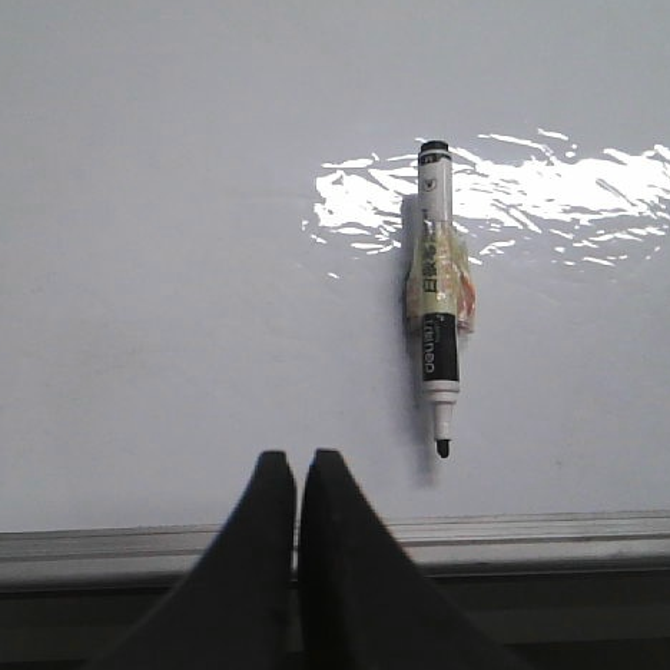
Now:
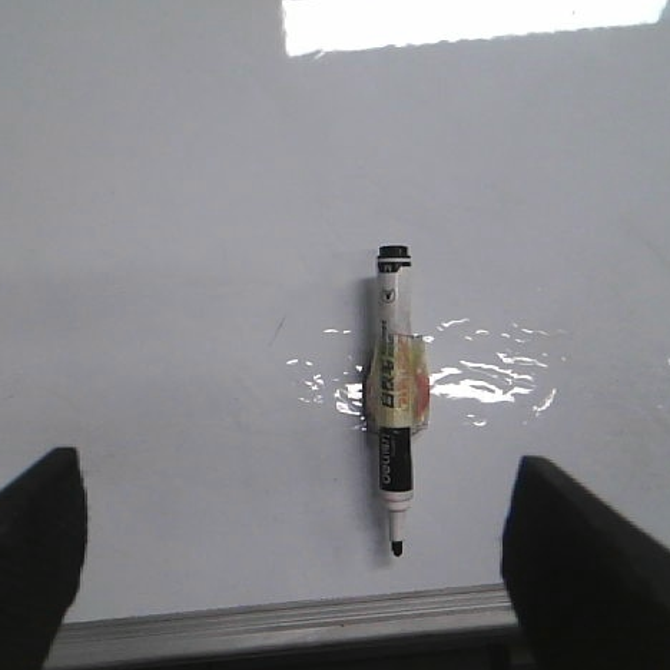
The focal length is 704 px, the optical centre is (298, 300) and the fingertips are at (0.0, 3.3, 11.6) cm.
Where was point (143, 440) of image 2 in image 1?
[170, 338]
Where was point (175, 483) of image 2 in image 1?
[200, 384]
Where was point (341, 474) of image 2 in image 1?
[379, 383]
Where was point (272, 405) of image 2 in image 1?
[306, 311]
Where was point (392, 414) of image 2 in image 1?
[435, 299]
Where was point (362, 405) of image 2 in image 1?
[403, 311]
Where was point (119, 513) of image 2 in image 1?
[138, 413]
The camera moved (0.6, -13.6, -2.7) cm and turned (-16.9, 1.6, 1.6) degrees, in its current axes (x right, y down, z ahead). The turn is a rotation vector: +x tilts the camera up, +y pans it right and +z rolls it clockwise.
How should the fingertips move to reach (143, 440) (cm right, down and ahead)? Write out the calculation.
Same point in image 1: (170, 338)
Lens distortion: small
Corrected for the turn = (170, 338) rotated by (16.9, -1.6, -1.6) degrees = (144, 131)
Disparity in y = 131 − 440 = -309 px
Pixels from centre = 131 − 300 = -169 px
Depth = (focal length × move down − pixels from centre × move ahead) / disparity = (704 × (-13.6) − (-169) × (-2.7)) / (-309) = (-9574.4 − 456.3) / (-309) = -10030.7 / (-309) = 32.5 cm
Right of the camera = (x − centre x) × depth / focal length = (143 − 298) × 32.5 / 704 = -7.2 cm
Down from the camera = (y − centre y) × depth / focal length = (440 − 300) × 32.5 / 704 = 6.5 cm
From the fingertips = (right, down, depth) − fingertips = (-7.2, 6.5, 32.5) − (0.0, 3.3, 11.6) = (-7.2, 3.2, 20.9) cm
If I closed now, would that point be between the fingertips? no
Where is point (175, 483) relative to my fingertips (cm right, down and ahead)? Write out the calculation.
Same point in image 1: (200, 384)
Lens distortion: small
Corrected for the turn = (200, 384) rotated by (16.9, -1.6, -1.6) degrees = (178, 178)
Disparity in y = 178 − 483 = -305 px
Pixels from centre = 178 − 300 = -122 px
Depth = (focal length × move down − pixels from centre × move ahead) / disparity = (704 × (-13.6) − (-122) × (-2.7)) / (-305) = (-9574.4 − 329.4) / (-305) = -9903.8 / (-305) = 32.5 cm
Right of the camera = (x − centre x) × depth / focal length = (175 − 298) × 32.5 / 704 = -5.7 cm
Down from the camera = (y − centre y) × depth / focal length = (483 − 300) × 32.5 / 704 = 8.4 cm
From the fingertips = (right, down, depth) − fingertips = (-5.7, 8.4, 32.5) − (0.0, 3.3, 11.6) = (-5.7, 5.1, 20.9) cm
If I closed now, would that point be between the fingertips? no
